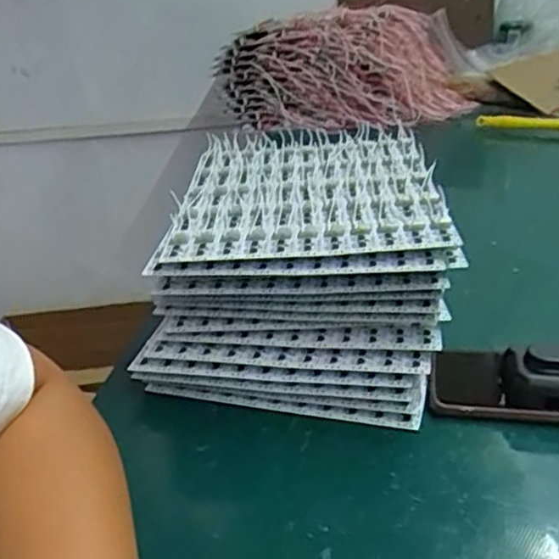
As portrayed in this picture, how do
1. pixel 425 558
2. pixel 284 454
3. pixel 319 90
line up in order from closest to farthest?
1. pixel 425 558
2. pixel 284 454
3. pixel 319 90

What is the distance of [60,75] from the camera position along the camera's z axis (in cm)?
146.3

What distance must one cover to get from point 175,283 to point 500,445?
0.235m

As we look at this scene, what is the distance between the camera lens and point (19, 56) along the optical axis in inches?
57.50

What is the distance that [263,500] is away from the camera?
392 millimetres

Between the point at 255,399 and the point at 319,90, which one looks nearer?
the point at 255,399

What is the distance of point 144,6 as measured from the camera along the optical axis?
1312 millimetres

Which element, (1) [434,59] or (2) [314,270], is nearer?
(2) [314,270]

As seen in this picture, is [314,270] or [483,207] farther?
[483,207]

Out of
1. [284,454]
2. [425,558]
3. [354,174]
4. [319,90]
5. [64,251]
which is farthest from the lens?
[64,251]

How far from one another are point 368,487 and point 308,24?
96.5 cm

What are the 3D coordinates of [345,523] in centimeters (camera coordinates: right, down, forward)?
(3.7, 13.5, 37.2)

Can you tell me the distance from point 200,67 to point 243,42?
109 mm

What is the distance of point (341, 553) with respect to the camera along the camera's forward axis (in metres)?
0.352

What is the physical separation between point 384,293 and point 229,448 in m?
0.144

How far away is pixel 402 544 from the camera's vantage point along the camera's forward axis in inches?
14.02

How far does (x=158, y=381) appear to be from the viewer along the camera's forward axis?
1.583ft

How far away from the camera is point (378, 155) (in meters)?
0.603

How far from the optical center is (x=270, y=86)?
118.2cm

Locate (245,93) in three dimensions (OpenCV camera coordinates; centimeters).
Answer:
(-6.0, -32.7, 120.1)

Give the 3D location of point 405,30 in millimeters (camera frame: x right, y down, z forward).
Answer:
(209, -414, 1143)

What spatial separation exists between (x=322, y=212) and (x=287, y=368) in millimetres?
121

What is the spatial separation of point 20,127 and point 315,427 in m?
1.320
